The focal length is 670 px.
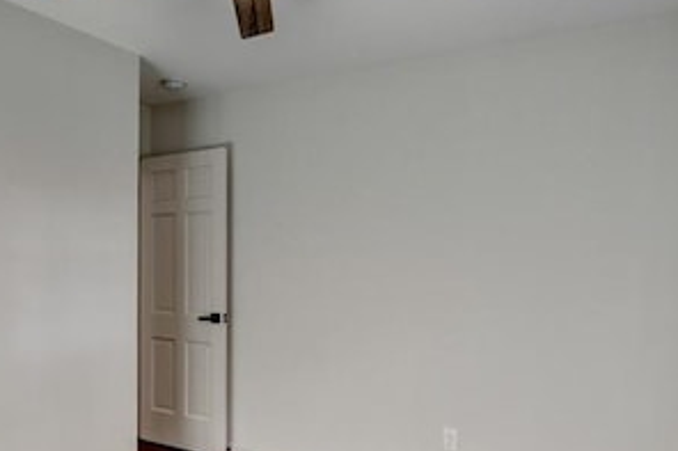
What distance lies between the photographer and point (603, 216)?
337 centimetres

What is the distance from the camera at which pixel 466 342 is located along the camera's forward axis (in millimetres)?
3600

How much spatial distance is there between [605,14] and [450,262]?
133 cm

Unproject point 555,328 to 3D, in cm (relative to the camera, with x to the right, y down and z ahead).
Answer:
(102, 51, 343)

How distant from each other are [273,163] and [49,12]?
165cm

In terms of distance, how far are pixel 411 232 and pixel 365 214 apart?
0.95 feet

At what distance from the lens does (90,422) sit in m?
3.10

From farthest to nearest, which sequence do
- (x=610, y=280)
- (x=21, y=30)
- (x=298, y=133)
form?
(x=298, y=133)
(x=610, y=280)
(x=21, y=30)

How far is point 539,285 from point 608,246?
1.14ft

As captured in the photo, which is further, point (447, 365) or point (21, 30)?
point (447, 365)

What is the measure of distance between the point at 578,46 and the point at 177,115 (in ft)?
8.05

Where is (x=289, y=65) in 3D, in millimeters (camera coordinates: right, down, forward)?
(-302, -900, 3844)

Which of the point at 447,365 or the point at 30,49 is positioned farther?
the point at 447,365

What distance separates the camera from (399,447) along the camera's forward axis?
3.72 metres

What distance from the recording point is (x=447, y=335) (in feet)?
11.9

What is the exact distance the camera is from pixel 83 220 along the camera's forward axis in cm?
311

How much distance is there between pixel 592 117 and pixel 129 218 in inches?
91.1

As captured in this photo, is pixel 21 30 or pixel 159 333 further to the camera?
pixel 159 333

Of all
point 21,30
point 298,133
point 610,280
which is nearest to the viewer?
point 21,30

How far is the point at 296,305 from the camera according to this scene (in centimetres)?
405

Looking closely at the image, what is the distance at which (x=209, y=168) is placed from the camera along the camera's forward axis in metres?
4.27

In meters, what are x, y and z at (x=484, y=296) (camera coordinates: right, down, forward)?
(0.72, 0.37, 3.58)

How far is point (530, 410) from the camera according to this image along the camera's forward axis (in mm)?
3446
